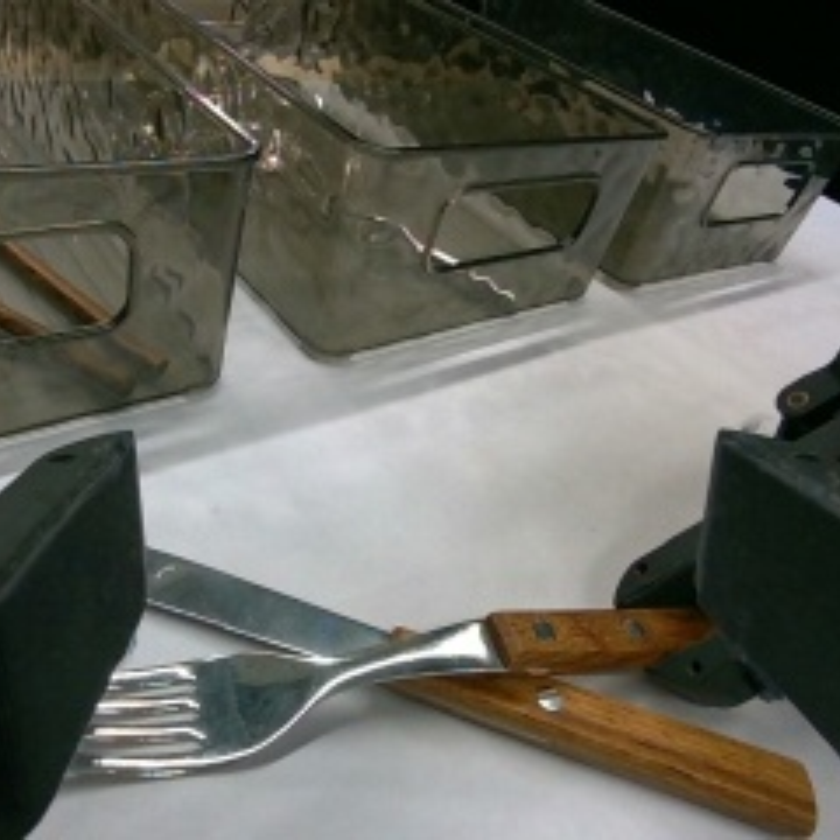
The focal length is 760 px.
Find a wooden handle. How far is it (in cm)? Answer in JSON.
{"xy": [572, 638], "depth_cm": 16.7}
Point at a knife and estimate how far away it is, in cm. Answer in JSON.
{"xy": [733, 778], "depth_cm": 16.0}
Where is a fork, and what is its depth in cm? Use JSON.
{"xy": [190, 715], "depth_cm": 15.4}
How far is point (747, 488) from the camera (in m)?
0.09
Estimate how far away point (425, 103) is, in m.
0.41
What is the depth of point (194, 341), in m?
0.22
